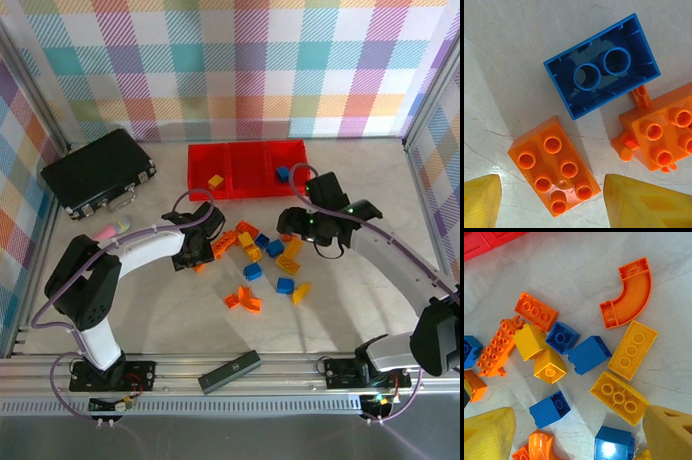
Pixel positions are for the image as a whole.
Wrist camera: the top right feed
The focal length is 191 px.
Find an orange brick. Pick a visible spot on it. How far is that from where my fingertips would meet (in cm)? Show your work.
Where the fingertips would meet: pixel (552, 184), depth ≈ 9.3 cm
Orange brick: pixel (553, 172), depth ≈ 10.2 cm
Ahead = object depth - fingertip depth = 10.2 - 9.3 = 0.9 cm
Right of the fingertips ≈ 0.1 cm
Down from the fingertips ≈ -0.3 cm
Total distance = sqrt(ahead^2 + right^2 + down^2) = sqrt(0.9^2 + 0.1^2 + (-0.3)^2) = 1.0 cm
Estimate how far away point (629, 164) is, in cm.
12.3
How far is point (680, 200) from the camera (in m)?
0.06
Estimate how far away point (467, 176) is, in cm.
12.3
